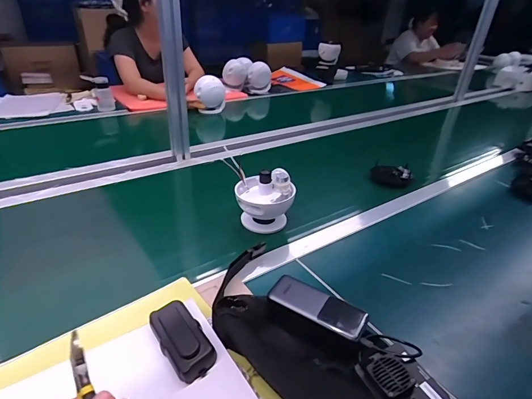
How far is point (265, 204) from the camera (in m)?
0.61
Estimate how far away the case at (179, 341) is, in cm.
42.7
